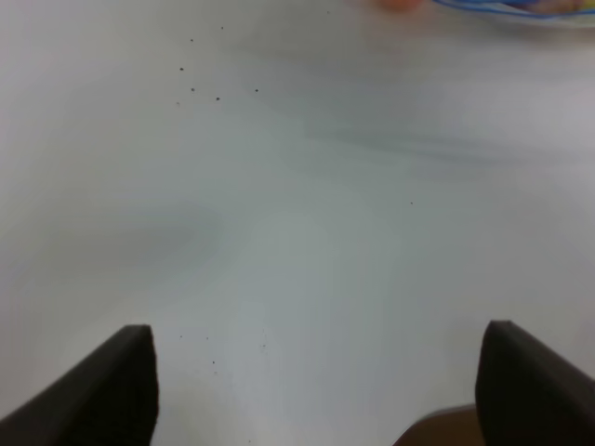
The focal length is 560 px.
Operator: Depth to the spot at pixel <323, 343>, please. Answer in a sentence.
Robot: From the lens, the spot at pixel <323, 343> is about 34.7 cm away.
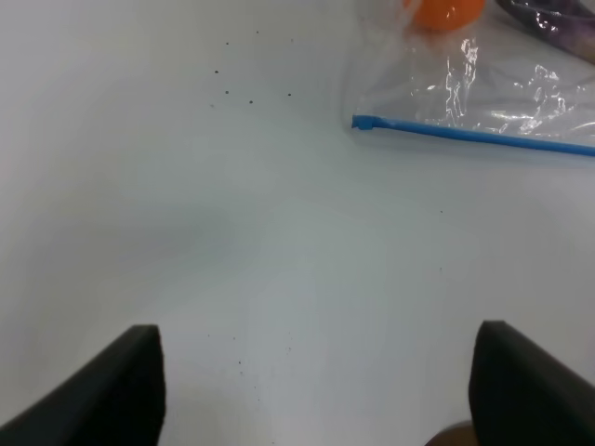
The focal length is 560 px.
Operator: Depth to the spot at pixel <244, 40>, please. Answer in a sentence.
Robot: From the lens, the spot at pixel <244, 40> is about 50.6 cm away.
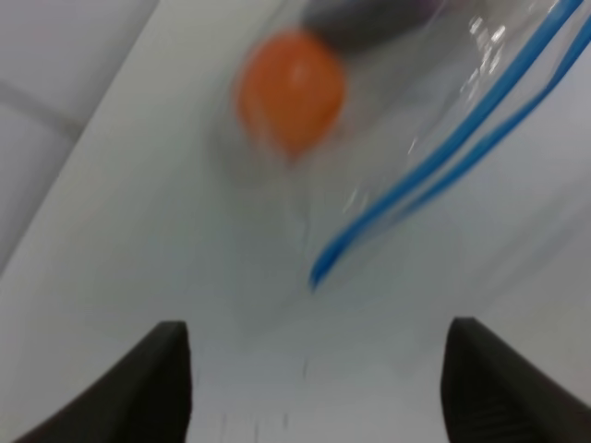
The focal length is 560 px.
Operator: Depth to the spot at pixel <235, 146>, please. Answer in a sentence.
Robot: From the lens, the spot at pixel <235, 146> is about 44.9 cm away.
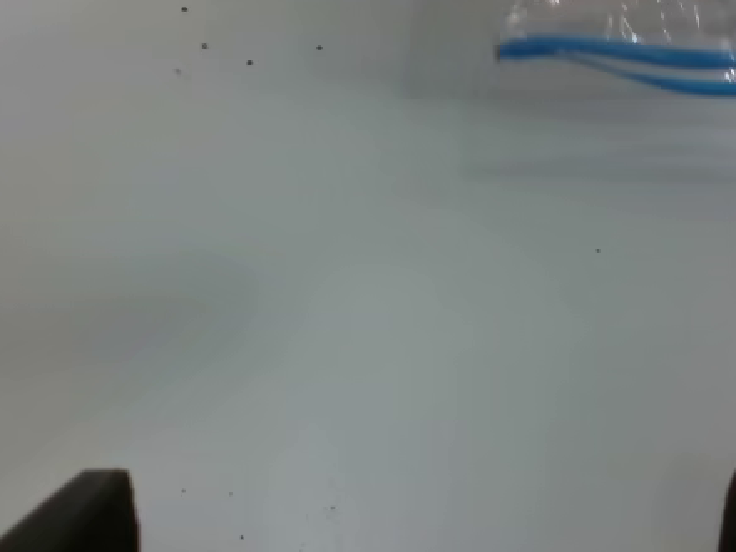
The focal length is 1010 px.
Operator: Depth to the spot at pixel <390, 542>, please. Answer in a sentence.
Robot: From the lens, the spot at pixel <390, 542> is about 33.7 cm away.
